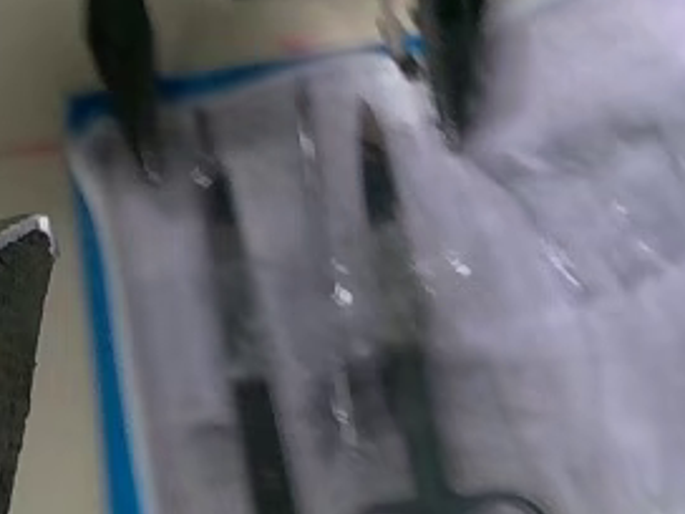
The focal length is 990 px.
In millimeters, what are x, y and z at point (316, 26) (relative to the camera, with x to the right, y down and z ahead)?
(-7, -62, 261)

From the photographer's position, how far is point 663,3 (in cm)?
25.8

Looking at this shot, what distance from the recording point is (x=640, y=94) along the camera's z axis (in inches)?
9.37

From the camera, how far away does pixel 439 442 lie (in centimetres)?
19.0

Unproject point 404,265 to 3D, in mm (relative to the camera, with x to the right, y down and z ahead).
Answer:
(13, 1, 210)

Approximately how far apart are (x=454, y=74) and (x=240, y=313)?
0.270 ft

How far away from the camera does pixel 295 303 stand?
8.09 inches

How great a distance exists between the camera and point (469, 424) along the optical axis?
191 millimetres

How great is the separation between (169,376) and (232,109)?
7.5 cm

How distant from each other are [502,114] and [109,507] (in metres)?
0.124

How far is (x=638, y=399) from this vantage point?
193mm

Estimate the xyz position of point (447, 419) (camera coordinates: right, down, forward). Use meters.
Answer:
(0.020, 0.030, 0.192)

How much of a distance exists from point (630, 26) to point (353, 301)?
0.108m

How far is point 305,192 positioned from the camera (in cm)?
22.3

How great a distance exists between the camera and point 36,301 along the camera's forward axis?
0.094 m

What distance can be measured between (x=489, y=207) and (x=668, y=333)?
0.046 m

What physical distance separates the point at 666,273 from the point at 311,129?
8.6cm

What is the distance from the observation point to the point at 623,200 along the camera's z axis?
21.9cm
